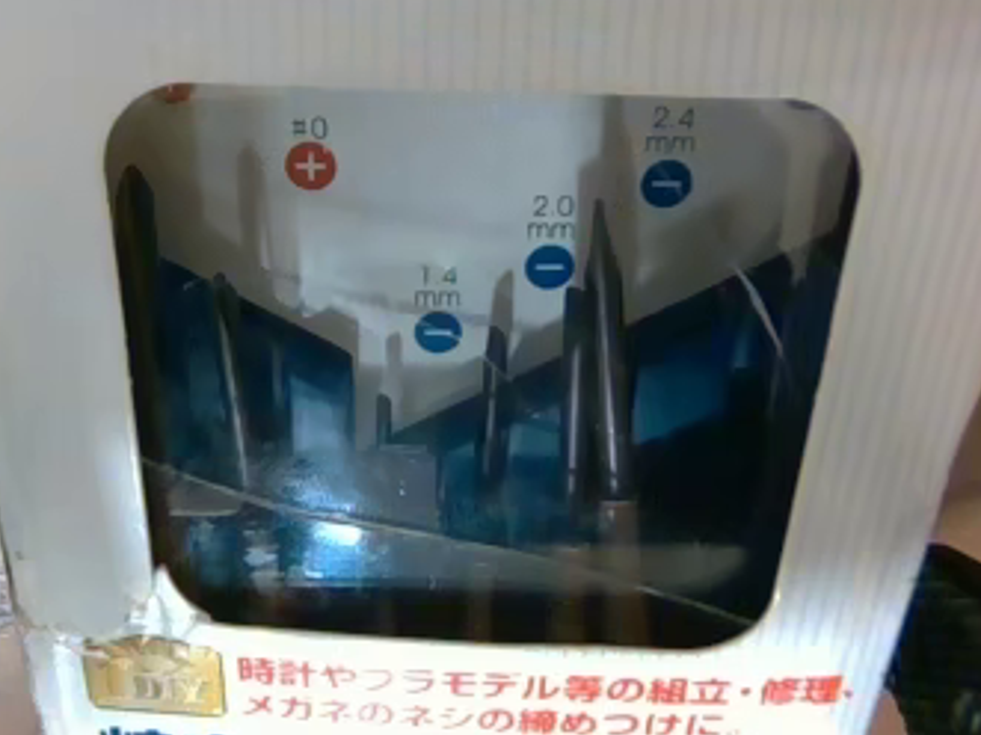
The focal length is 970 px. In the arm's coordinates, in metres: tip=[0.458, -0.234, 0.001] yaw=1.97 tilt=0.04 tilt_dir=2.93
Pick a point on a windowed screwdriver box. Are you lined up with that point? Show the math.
Windowed screwdriver box: at (484, 309)
Where the gripper would land: (415, 627)
Gap right in the image ≈ 0.006 m
Gap up in the image ≈ 0.034 m
Image right, in the arm's axes = (cos(yaw), sin(yaw)) = (cos(1.97), sin(1.97)) = (-0.389, 0.921)
Image up, in the arm's axes = (-sin(yaw), cos(yaw)) = (-0.921, -0.389)
Move = gap right · image right + gap up · image up = 0.006 · (-0.389, 0.921) + 0.034 · (-0.921, -0.389) = (-0.034, -0.008) m
New position = tip + move = (0.458, -0.234) + (-0.034, -0.008) = (0.424, -0.242) m
Distance to move = √((-0.034)² + (-0.008)²) = 0.035 m
Lined up (within 0.02 m)? 0.035 ≥ 0.02, so no
